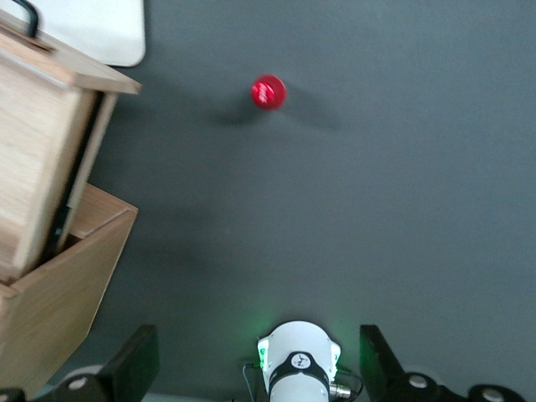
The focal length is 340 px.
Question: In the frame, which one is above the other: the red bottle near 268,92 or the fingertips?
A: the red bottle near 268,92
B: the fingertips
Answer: A: the red bottle near 268,92

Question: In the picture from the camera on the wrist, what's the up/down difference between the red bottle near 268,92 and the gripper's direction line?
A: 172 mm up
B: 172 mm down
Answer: A: 172 mm up

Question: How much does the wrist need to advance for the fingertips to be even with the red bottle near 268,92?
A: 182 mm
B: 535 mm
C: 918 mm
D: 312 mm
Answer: D: 312 mm

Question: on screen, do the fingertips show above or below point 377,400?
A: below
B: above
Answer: B: above

